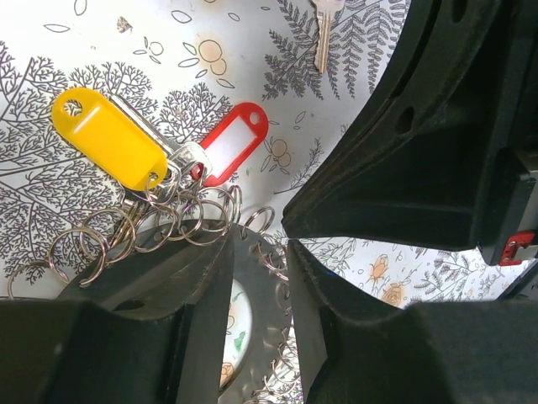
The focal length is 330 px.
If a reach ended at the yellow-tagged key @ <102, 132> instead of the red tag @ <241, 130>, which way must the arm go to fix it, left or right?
right
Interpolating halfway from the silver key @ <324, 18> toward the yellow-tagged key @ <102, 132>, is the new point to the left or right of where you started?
left
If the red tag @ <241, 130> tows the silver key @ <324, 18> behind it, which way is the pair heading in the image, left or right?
left
